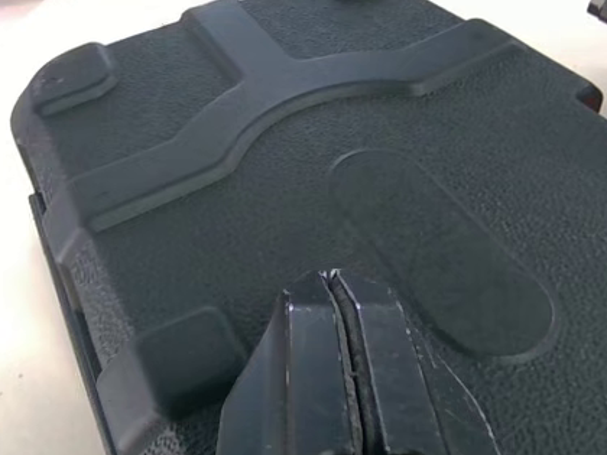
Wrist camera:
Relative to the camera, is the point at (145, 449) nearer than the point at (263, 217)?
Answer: Yes
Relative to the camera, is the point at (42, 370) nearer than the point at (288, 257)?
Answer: No
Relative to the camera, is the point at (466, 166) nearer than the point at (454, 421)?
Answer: No
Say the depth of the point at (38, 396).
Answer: Approximately 15.7 cm.
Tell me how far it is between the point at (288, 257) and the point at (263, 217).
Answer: Around 1.1 cm, point to point.
